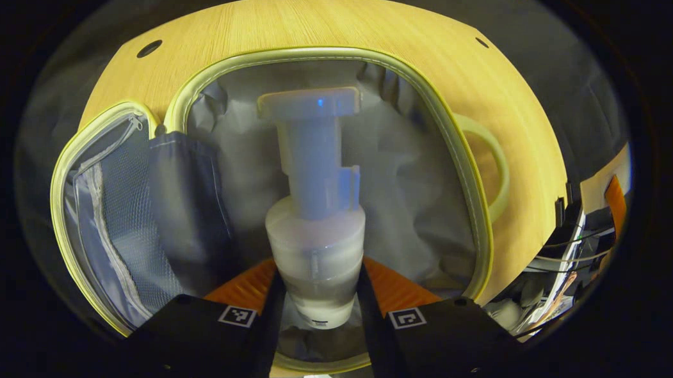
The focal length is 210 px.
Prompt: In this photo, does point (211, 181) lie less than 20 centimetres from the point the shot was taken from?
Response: yep

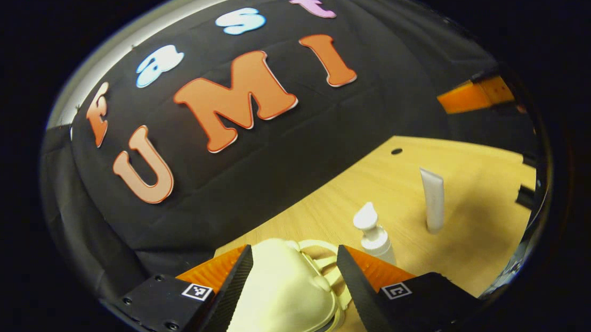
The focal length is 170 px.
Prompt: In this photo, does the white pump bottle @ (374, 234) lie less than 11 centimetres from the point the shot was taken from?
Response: nope

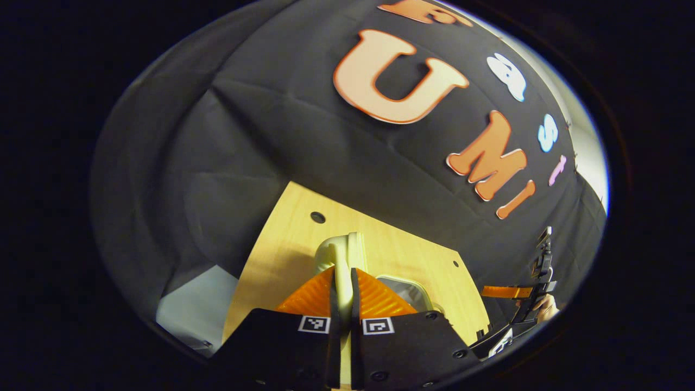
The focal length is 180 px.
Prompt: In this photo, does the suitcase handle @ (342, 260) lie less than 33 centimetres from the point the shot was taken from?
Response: yep

